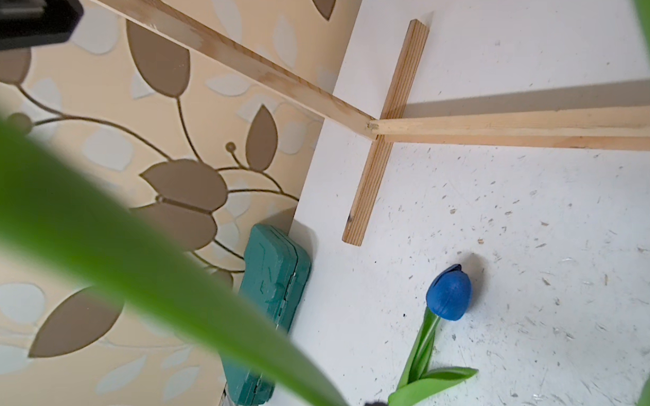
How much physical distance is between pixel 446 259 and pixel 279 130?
17.60 inches

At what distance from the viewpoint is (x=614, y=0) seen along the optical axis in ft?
0.82

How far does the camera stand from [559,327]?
0.22 metres

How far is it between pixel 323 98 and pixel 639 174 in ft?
0.94

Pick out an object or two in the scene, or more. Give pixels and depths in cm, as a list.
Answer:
- blue flower (449,293): 27.1 cm

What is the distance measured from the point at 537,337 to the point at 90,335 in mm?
684

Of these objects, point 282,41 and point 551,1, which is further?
point 282,41

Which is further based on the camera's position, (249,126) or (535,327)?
(249,126)

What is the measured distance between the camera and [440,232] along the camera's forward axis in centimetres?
33.6

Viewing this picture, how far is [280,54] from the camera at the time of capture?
663mm

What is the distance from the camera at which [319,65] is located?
0.69 meters

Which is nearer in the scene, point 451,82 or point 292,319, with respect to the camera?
point 451,82

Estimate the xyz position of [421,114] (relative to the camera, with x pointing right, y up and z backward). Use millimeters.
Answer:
(113, 94, -410)

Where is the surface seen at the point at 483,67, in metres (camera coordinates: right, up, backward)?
(0.156, 0.123, -0.345)

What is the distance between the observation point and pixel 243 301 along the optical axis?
66mm

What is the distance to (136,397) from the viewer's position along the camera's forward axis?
2.209 ft

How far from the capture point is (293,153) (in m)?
0.70

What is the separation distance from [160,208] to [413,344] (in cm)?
48.5
